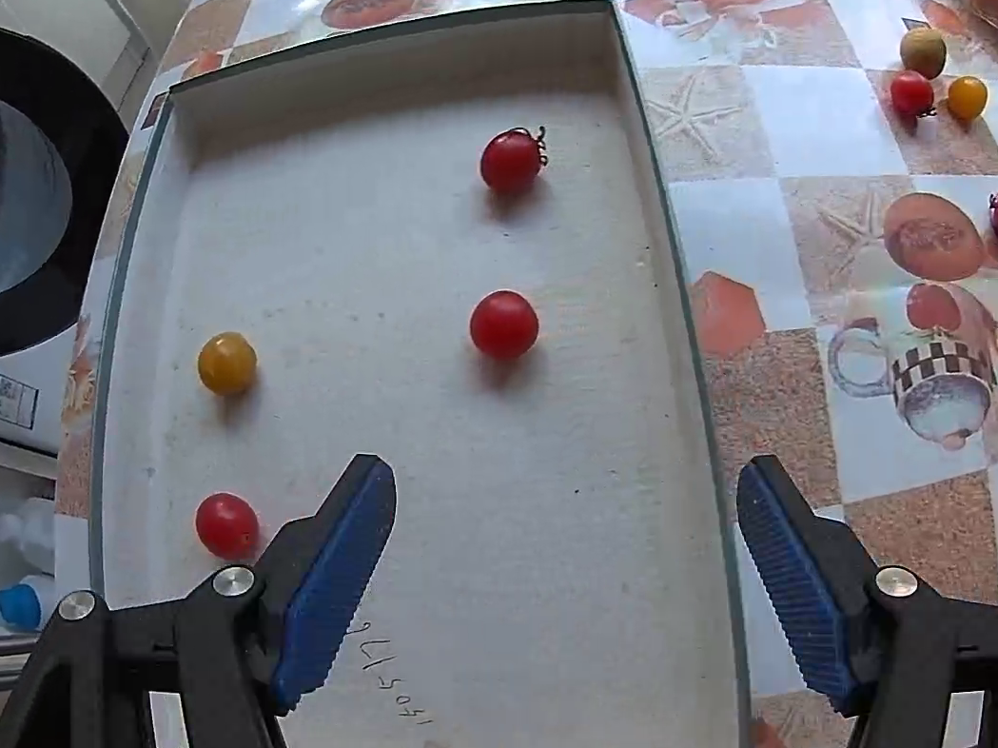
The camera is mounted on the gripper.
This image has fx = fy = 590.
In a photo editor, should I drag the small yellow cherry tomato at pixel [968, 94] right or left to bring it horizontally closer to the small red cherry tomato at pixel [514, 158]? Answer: left
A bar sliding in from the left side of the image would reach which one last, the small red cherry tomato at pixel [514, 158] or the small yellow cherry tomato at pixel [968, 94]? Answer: the small yellow cherry tomato
